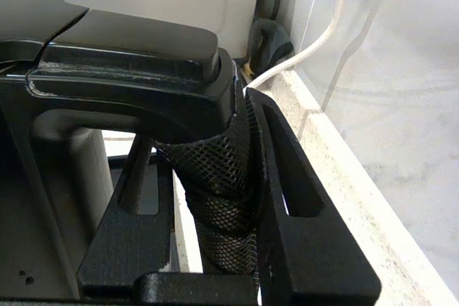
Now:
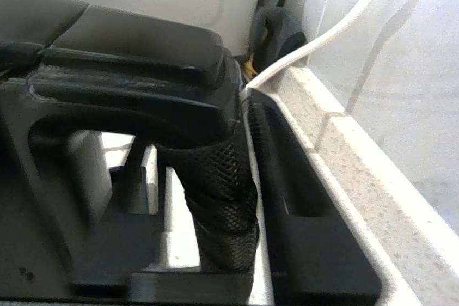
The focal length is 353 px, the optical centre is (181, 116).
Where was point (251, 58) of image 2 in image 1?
[249, 61]
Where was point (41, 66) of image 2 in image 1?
moved
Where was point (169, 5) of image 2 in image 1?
[180, 19]
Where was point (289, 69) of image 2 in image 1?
[281, 72]
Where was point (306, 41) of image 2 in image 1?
[293, 49]
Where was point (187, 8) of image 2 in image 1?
[194, 21]
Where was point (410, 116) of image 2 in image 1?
[363, 116]
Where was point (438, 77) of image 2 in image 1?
[380, 89]
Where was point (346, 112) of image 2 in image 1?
[321, 110]
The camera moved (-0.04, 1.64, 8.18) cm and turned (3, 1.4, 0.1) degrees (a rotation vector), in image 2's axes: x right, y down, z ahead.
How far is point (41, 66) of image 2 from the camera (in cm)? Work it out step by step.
Same point in image 1: it moved, so can't triangulate
Depth by eye ≈ 7.8 cm
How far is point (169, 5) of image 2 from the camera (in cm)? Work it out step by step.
Same point in image 1: (180, 19)
Lens distortion: small
With the camera's turn undone = (180, 19) rotated by (-3, -1.4, -0.1) degrees = (171, 39)
Disparity in y = 39 - 5 = 34 px
Pixels from centre = 39 - 116 = -77 px
Depth = (focal length × move down - pixels from centre × move ahead) / disparity = (353 × 1.64 - (-77) × 8.18) / 34 = (578.92 - (-629.86)) / 34 = 1208.78 / 34 = 35.6 cm
